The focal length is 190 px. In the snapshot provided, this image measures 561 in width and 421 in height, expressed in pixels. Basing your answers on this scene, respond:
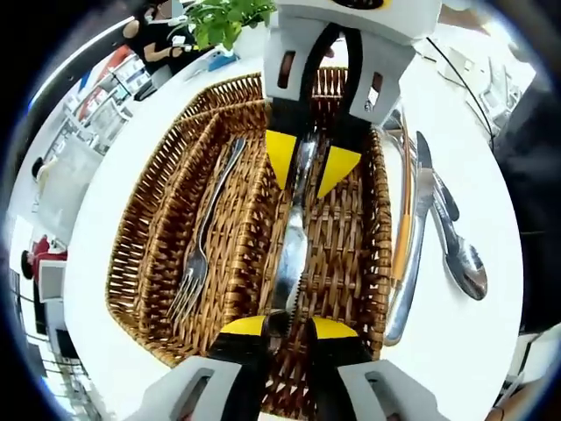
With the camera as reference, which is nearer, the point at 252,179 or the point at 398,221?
the point at 398,221

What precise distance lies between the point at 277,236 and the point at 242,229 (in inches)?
1.73

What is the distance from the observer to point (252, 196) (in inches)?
4.65

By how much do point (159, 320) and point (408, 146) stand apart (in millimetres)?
303

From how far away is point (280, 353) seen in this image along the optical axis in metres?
0.12

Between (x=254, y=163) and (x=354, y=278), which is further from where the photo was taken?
(x=254, y=163)

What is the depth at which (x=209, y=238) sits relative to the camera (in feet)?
0.53

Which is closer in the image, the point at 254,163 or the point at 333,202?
the point at 333,202

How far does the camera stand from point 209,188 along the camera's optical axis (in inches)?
7.13

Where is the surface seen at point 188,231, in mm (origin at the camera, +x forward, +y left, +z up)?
(160, 100, -4)

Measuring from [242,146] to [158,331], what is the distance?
21.3cm

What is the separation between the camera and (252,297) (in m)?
0.12

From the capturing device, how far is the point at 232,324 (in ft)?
0.29

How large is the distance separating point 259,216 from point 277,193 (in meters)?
0.04

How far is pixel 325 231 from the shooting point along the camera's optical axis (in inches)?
5.70

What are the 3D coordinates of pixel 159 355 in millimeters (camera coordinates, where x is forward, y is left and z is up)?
(85, 97, -95)

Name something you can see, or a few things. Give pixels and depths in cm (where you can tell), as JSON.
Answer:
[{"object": "white table", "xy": [99, 176]}, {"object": "brown wicker basket", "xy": [131, 263]}, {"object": "potted plant", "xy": [223, 17]}, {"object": "steel knife", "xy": [291, 245], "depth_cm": 13.7}]

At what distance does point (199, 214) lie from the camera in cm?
17.1
